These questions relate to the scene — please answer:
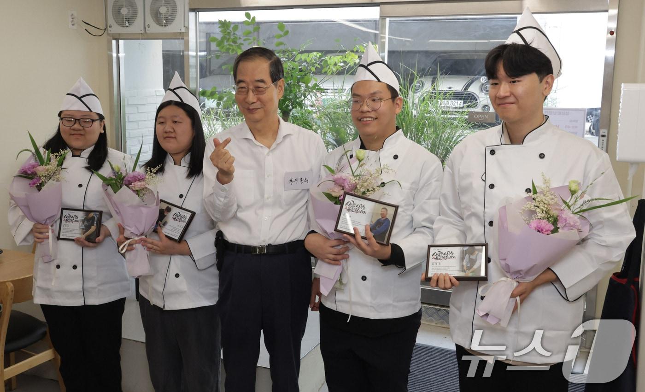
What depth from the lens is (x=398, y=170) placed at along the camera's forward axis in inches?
80.0

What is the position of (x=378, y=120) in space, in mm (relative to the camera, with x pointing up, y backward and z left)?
(283, -2027, -211)

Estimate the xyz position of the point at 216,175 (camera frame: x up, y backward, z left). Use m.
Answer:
(0.08, -2.14, 0.42)

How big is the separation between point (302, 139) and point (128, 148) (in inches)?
118

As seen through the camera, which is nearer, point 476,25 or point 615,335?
point 615,335

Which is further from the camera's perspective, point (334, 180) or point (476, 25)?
point (476, 25)

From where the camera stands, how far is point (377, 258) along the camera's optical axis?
6.47ft

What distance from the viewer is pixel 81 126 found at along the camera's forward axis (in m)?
2.60

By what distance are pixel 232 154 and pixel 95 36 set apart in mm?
2977

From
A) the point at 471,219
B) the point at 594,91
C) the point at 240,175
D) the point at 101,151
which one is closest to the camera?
the point at 471,219

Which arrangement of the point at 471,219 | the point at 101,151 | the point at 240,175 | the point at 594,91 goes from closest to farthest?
1. the point at 471,219
2. the point at 240,175
3. the point at 101,151
4. the point at 594,91

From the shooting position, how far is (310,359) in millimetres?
2893

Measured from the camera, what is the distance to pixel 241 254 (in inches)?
85.1

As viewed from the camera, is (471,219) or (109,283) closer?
(471,219)

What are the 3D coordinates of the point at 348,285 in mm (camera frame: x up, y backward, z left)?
(-338, -2033, -100)

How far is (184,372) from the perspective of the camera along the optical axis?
7.71 feet

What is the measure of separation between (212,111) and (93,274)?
2.24m

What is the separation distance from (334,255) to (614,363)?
3.49 ft

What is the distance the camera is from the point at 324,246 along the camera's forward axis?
6.66 ft

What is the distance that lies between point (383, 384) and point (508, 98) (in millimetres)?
1115

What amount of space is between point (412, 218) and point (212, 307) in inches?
38.8

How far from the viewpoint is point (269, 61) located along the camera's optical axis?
7.22 feet

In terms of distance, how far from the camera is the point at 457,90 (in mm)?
3857
